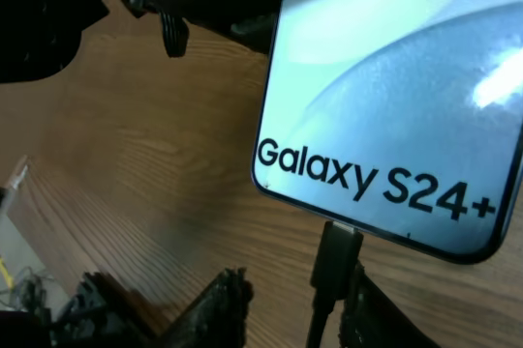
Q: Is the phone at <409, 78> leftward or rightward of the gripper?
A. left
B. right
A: B. right
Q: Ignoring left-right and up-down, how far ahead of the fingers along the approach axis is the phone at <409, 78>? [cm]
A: 0.9 centimetres
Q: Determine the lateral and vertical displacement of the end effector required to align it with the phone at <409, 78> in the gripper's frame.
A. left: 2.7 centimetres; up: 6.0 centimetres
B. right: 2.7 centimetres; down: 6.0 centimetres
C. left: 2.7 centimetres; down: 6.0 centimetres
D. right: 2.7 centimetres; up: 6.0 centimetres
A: D. right: 2.7 centimetres; up: 6.0 centimetres
